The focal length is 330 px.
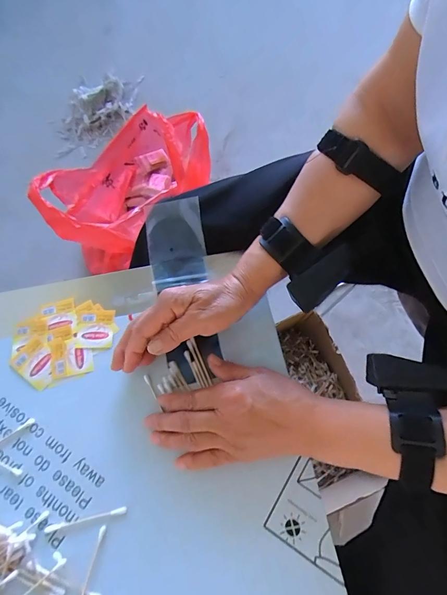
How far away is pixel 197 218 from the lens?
15.14 inches

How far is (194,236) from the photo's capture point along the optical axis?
389 mm

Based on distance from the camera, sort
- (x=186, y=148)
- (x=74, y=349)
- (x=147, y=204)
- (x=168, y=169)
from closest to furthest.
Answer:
(x=74, y=349)
(x=147, y=204)
(x=186, y=148)
(x=168, y=169)

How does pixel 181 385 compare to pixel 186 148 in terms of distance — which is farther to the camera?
pixel 186 148

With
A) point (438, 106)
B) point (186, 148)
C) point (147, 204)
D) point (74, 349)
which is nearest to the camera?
point (438, 106)

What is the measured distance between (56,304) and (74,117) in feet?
3.256

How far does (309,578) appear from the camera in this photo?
0.293m

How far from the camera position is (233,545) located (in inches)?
12.08

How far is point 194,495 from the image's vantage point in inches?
12.64

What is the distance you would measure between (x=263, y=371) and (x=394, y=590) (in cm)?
24.0

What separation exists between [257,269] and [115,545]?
0.933 ft

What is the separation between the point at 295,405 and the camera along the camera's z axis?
0.288 metres

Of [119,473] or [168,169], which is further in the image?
[168,169]

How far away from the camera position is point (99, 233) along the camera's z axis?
0.667m

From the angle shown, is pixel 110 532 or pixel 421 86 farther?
pixel 110 532

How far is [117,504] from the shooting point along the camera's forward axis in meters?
0.307

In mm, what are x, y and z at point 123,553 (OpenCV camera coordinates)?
(-90, 231, 295)

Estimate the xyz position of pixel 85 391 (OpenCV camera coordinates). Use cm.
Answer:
(-14.7, 10.0, 34.7)

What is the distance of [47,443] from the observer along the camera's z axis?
0.327m

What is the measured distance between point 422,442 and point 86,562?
302 mm

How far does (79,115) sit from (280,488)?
1184mm

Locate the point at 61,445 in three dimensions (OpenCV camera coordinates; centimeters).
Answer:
(-16.2, 14.8, 32.7)

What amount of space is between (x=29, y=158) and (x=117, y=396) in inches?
50.11
